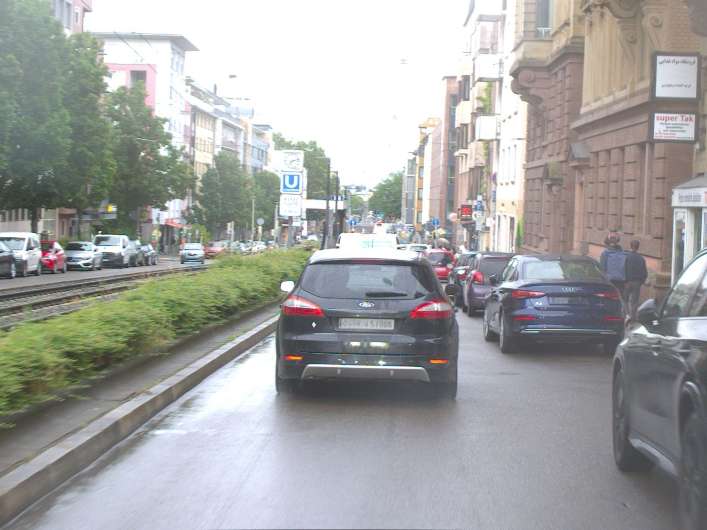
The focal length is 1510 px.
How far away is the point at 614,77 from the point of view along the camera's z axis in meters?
40.2

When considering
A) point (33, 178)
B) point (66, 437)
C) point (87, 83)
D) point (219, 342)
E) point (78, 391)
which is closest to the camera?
point (66, 437)

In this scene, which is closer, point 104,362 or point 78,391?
point 78,391

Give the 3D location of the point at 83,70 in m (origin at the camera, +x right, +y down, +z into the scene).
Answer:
(-13.07, -9.38, 72.98)

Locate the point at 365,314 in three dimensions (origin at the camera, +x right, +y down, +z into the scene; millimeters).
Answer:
(108, 447, 13811)

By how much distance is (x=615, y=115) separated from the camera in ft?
123

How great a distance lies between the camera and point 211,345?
1828 centimetres

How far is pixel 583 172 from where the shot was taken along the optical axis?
4627 centimetres

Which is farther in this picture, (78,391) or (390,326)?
(390,326)

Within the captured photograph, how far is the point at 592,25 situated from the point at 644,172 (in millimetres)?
13148

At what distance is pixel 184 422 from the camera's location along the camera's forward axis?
12023 millimetres

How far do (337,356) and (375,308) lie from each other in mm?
553

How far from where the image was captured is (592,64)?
46137 millimetres

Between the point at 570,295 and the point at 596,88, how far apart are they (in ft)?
86.0

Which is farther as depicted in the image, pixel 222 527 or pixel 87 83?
pixel 87 83

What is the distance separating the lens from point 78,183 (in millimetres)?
72740

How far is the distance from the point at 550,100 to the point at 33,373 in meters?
45.5

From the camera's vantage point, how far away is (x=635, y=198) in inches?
1424

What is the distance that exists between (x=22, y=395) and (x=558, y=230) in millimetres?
42156

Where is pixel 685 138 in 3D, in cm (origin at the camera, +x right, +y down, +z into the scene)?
(583, -221, 2667)

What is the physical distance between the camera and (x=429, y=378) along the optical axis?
14.4m

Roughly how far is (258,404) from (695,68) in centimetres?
1552

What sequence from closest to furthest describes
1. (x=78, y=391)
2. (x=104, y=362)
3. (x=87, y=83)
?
(x=78, y=391), (x=104, y=362), (x=87, y=83)
